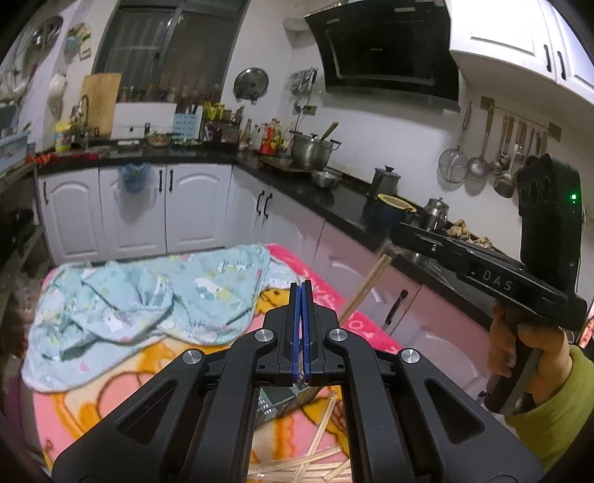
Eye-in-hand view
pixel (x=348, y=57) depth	100 cm
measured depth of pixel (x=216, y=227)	146 cm
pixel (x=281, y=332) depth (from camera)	8 cm
